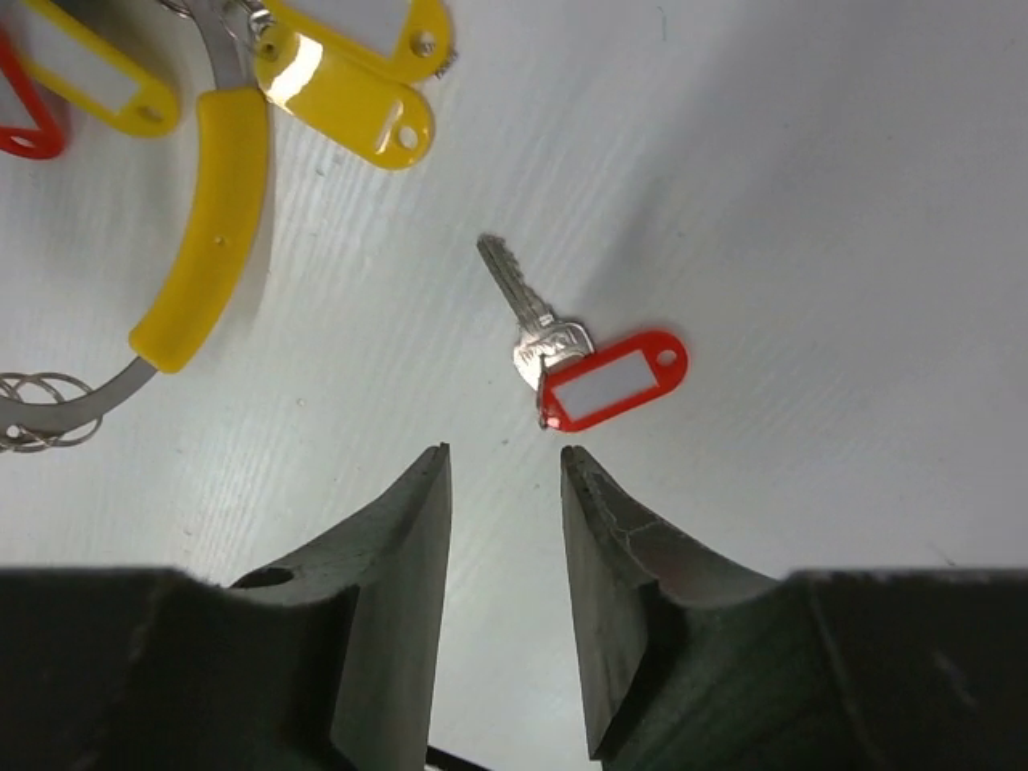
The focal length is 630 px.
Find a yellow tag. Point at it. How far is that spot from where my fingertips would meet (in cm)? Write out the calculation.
Where the fingertips would meet: at (506, 458), depth ≈ 14.9 cm
Yellow tag: at (379, 119), depth ≈ 16.4 cm
Forward = object depth - fingertip depth = 16.4 - 14.9 = 1.5 cm
Right of the fingertips ≈ -3.3 cm
Down from the fingertips ≈ -8.7 cm
Distance = √(forward² + right² + down²) = √(1.5² + (-3.3)² + (-8.7)²) = 9.4 cm
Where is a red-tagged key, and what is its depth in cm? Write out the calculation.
Location: (644, 368)
Opposite edges: (542, 413), (685, 349)
Apparent span = √((685 - 542)² + (413 - 349)²) = 157 px
Physical span ≈ 4.9 cm
Depth = focal length · physical span / apparent span = 630 · 4.9 / 157 = 19.7 cm
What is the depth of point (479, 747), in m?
0.289
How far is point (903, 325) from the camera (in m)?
0.178
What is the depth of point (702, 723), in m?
0.051
